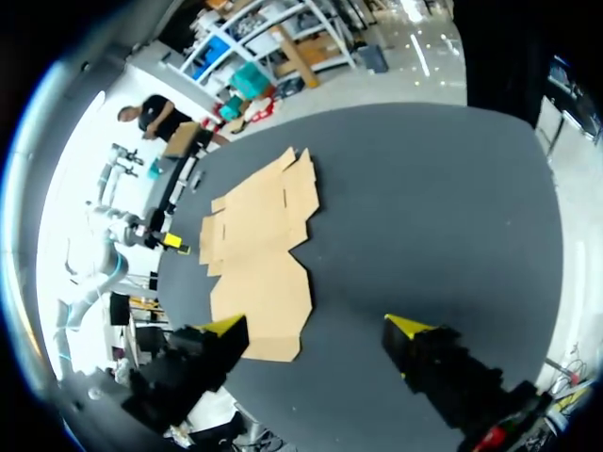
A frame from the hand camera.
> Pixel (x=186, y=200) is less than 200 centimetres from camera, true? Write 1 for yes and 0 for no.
1
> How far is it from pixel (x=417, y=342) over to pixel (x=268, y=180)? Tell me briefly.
Somewhere around 42.0 centimetres.
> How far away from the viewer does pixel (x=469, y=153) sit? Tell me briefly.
Maybe 21.1 centimetres.
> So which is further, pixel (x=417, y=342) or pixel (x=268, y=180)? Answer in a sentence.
The more distant is pixel (x=268, y=180).
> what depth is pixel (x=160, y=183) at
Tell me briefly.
129.1 centimetres, roughly.
